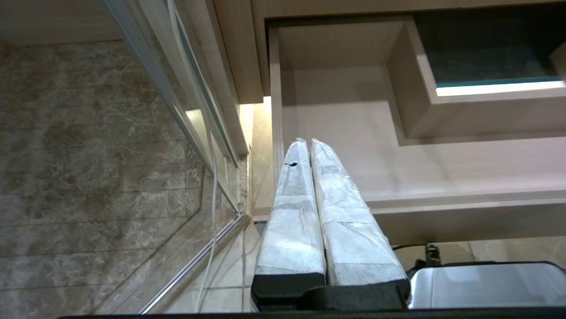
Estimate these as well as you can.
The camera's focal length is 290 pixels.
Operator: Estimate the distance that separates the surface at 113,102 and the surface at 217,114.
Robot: Approx. 457 mm.
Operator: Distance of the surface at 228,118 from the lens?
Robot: Approx. 597 mm.
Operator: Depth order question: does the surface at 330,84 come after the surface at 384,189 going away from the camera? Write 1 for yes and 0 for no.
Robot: 1
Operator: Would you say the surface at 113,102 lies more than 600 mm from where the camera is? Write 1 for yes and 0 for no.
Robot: 1
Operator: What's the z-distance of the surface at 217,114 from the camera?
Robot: Approx. 540 mm.
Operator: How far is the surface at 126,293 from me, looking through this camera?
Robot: Approx. 602 mm.
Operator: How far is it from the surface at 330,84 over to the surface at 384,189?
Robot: Approx. 247 mm.
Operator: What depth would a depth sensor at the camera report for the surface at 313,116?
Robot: Approx. 572 mm.
